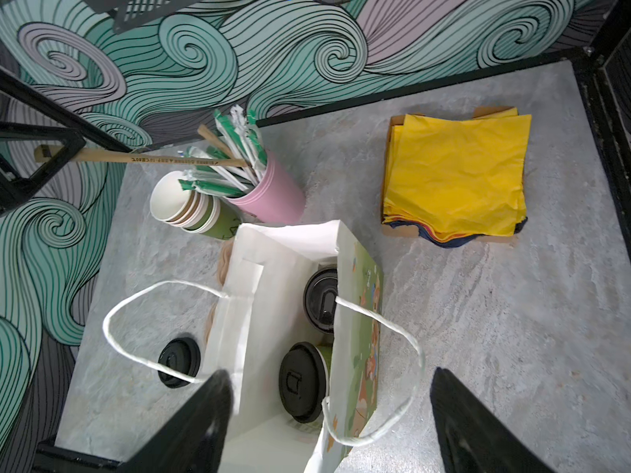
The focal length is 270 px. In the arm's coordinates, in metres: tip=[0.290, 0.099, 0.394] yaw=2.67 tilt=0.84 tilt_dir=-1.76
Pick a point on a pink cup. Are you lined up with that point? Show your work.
Pink cup: pixel (275, 201)
Going straight down, the gripper lands at: (395, 342)
Offset right in the picture ~ -0.187 m
Offset up in the picture ~ 0.226 m
Picture right, in the arm's axes = (cos(yaw), sin(yaw)) = (cos(2.67), sin(2.67)) = (-0.891, 0.454)
Picture up, in the arm's axes = (-sin(yaw), cos(yaw)) = (-0.454, -0.891)
Move = offset right * picture right + offset up * picture up = -0.187 * (-0.891, 0.454) + 0.226 * (-0.454, -0.891) = (0.064, -0.286) m
New position = tip + move = (0.290, 0.099) + (0.064, -0.286) = (0.354, -0.187) m
Distance to move = sqrt(0.064**2 + (-0.286)**2) = 0.293 m
Lined up (within 0.02 m)? 0.293 >= 0.02, so no
